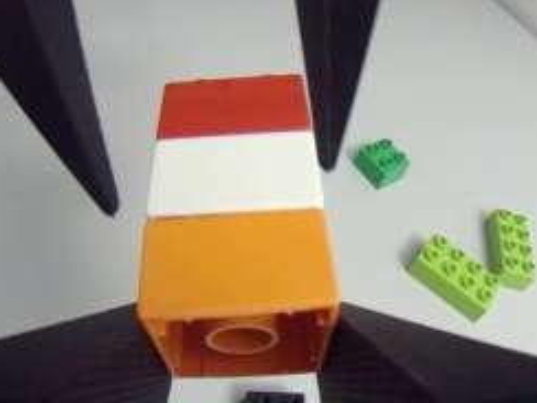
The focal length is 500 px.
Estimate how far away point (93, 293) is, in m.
0.282
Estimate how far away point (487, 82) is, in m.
0.546
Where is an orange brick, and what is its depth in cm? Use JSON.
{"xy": [238, 291], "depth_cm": 7.4}
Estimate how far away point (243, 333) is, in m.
0.096
